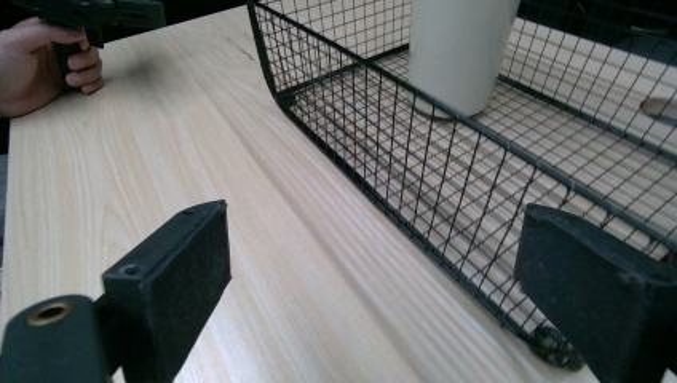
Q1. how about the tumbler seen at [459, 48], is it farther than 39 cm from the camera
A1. no

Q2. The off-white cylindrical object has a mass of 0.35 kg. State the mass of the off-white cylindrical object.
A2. The off-white cylindrical object has a mass of 0.35 kg.

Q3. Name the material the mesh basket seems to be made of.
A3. Black metal wire

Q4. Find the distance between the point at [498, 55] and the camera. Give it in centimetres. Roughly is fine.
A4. 28 cm

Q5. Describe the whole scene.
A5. A pale wood-grain surface fills much of the view, with a black wire mesh basket on the right holding an off-white cylindrical object. Two dark gripper jaws reach in from the lower left and lower right. At the upper left, a hand grips a black object by its handle.

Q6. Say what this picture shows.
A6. A gripper's two dark jaws are over a pale wood-grain surface, beside a black wire basket with a whitish cylindrical object in it.

